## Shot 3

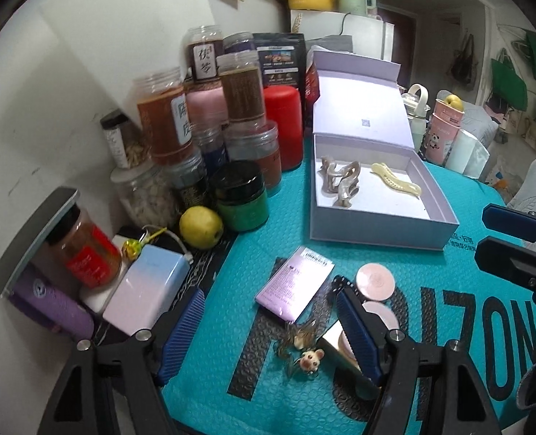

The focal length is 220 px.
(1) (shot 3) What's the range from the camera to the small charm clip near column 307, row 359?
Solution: Maybe 15.8 cm.
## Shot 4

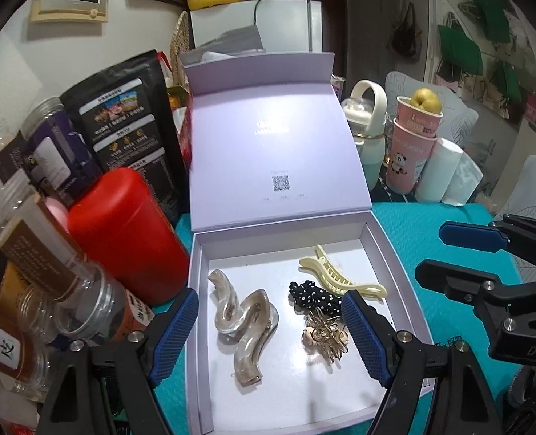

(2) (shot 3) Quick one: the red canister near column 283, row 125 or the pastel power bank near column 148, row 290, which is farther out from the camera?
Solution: Probably the red canister.
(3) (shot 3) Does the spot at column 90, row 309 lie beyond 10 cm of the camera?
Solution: yes
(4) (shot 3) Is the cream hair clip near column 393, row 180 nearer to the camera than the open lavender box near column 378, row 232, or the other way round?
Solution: Looks like the open lavender box.
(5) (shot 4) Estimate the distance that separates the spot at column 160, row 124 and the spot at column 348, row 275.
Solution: ~30.9 cm
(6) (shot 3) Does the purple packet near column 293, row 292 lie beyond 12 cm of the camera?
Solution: yes
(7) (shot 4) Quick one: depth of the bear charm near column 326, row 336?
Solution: Roughly 19.1 cm from the viewpoint.
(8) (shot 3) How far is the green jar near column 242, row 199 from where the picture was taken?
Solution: Maybe 27.8 cm.
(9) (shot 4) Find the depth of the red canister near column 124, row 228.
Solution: Around 17.3 cm.
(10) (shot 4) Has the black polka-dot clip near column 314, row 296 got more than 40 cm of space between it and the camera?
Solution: no
